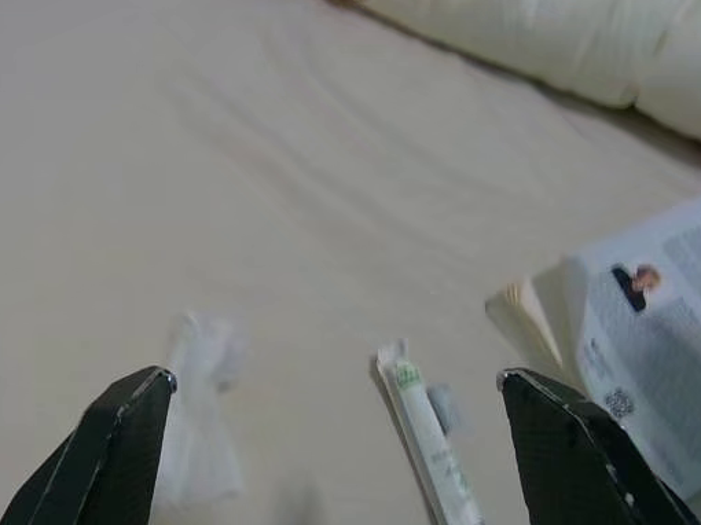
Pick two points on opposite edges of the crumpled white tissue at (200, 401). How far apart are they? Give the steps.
Actual size ≈ 10.6 cm
Opposite edges: (199, 502), (201, 314)
Apparent size = √((201 - 199)² + (502 - 314)²) = 188 px
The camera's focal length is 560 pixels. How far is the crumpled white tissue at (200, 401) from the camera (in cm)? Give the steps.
Distance from the camera = focal length × actual size / apparent size = 560 × 10.6 / 188 = 31.6 cm
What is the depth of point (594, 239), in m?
0.392
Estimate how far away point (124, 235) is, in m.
0.356
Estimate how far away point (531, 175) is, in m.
0.428
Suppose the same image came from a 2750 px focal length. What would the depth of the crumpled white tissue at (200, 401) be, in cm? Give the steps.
Distance from the camera = focal length × actual size / apparent size = 2750 × 10.6 / 188 = 155.1 cm
